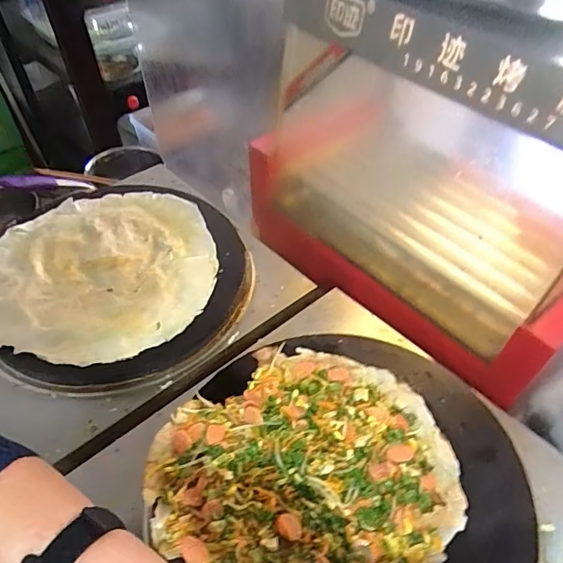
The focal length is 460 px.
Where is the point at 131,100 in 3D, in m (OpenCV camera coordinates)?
(-0.436, -0.516, 1.434)

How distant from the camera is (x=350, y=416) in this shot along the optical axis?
1.647 ft

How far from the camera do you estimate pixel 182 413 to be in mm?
509

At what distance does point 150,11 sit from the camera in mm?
1469

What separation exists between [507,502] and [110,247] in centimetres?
62.0

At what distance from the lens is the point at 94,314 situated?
2.030 ft

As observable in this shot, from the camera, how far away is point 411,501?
43.5 centimetres

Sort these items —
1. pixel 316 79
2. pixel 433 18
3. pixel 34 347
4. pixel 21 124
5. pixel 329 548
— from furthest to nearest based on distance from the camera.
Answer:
pixel 21 124 → pixel 316 79 → pixel 34 347 → pixel 433 18 → pixel 329 548

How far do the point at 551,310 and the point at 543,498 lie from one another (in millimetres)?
245

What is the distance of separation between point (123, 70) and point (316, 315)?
1202mm

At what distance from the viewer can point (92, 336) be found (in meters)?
0.60

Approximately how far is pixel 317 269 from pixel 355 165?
0.710 ft

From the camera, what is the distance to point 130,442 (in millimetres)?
510

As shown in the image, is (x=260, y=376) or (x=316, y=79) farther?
(x=316, y=79)

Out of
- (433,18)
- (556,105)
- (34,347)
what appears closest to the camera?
(556,105)

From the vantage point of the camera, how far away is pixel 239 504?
1.427ft

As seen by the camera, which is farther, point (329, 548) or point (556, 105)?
point (556, 105)

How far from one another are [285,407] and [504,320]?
0.37 meters

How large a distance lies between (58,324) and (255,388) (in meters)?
0.28

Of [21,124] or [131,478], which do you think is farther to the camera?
[21,124]

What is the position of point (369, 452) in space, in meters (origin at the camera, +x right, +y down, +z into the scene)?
(0.095, 0.185, 0.471)

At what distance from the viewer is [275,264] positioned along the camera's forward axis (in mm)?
759

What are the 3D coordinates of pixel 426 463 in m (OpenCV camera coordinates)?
(0.157, 0.198, 0.472)
